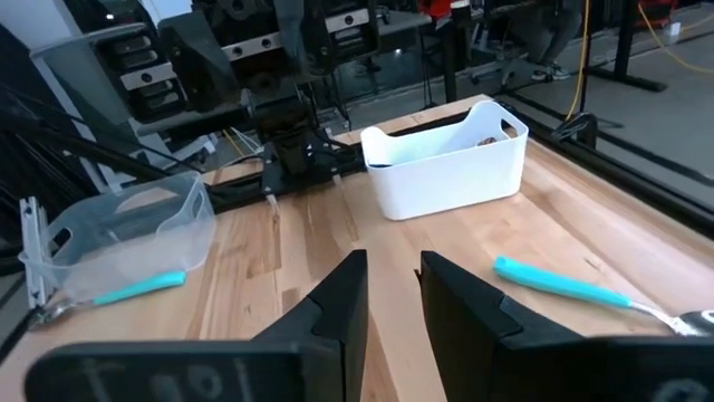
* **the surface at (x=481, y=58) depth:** 3.264 m
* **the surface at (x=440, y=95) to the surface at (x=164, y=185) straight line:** 2.899 m
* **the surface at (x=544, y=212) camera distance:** 0.413 m
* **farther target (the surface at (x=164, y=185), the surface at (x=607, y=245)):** the surface at (x=164, y=185)
